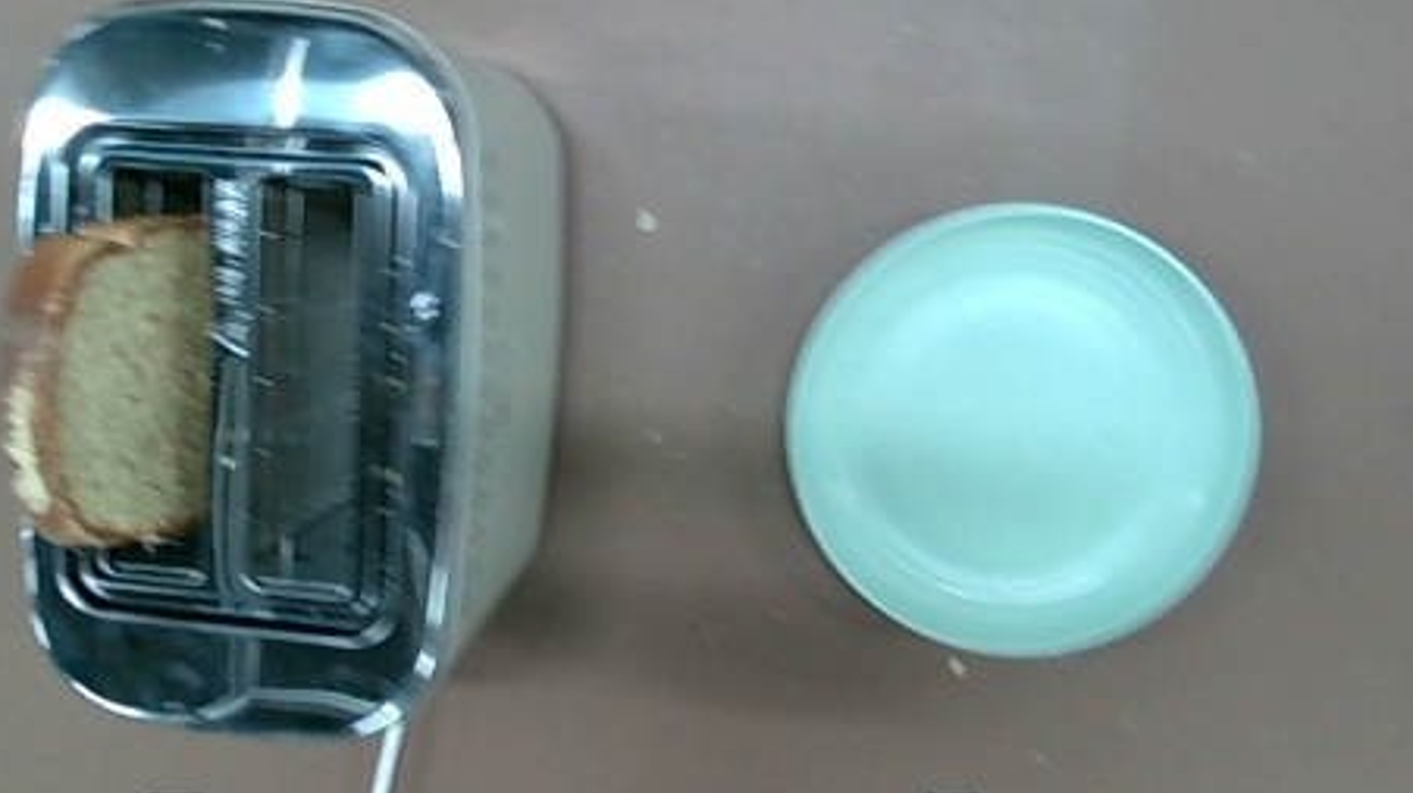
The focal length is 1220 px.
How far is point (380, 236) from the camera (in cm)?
38.9
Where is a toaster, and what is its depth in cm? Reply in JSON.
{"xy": [368, 173], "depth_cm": 38.6}
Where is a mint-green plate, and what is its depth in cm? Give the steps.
Position in the image: (1022, 393)
Endpoints: (787, 429), (1257, 429)
Apparent span = 1257 - 787 = 470 px
Real span ≈ 20.2 cm
Distance from the camera = focal length · real span / apparent span = 1220 · 20.2 / 470 = 52.4 cm
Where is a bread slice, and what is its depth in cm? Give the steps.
Position in the image: (111, 299)
Endpoints: (108, 224), (108, 543)
Apparent span = 543 - 224 = 319 px
Real span ≈ 10.2 cm
Distance from the camera = focal length · real span / apparent span = 1220 · 10.2 / 319 = 39.0 cm
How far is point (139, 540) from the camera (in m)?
0.410
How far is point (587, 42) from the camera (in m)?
0.557
